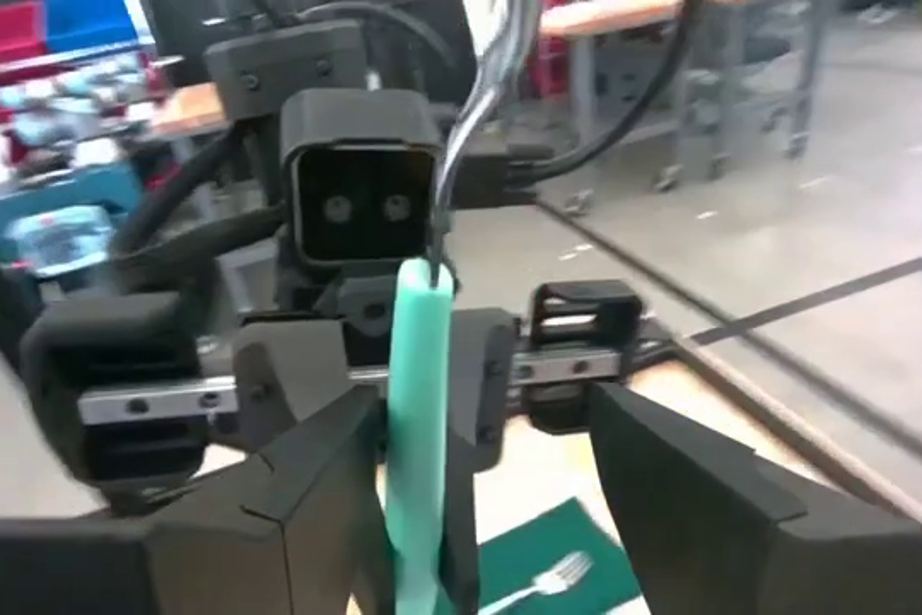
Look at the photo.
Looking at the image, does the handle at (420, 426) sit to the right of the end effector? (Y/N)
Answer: N
